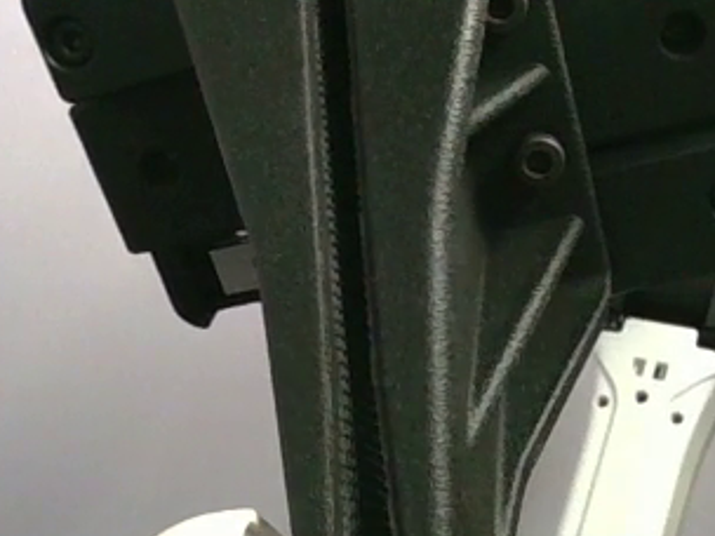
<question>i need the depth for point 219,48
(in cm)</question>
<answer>That's 11.9cm.</answer>
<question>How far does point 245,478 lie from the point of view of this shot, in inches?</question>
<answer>Its depth is about 29.5in.</answer>
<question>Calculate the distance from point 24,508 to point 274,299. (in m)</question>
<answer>Around 0.711m, point to point.</answer>
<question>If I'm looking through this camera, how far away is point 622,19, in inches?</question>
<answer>It's roughly 5.6in from the lens.</answer>
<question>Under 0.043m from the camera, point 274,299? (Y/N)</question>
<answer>N</answer>
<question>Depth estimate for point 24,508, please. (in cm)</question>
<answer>About 75.3cm.</answer>
